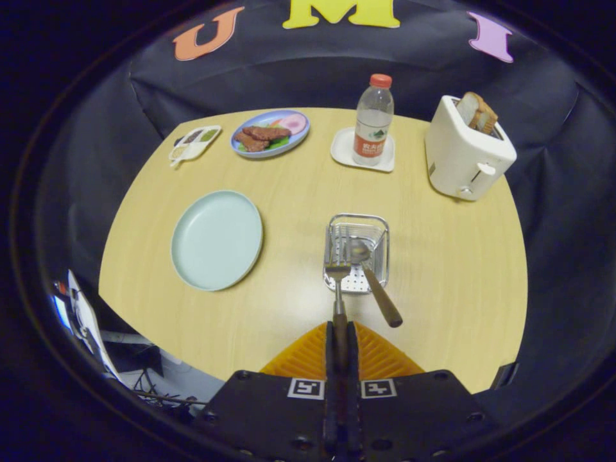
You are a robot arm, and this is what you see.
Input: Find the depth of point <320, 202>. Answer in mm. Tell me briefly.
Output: The distance from the camera to point <320, 202> is 381mm.
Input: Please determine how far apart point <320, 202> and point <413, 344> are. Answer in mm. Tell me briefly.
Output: The actual distance between point <320, 202> and point <413, 344> is close to 328mm.
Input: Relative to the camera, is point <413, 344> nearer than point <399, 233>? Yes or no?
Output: yes
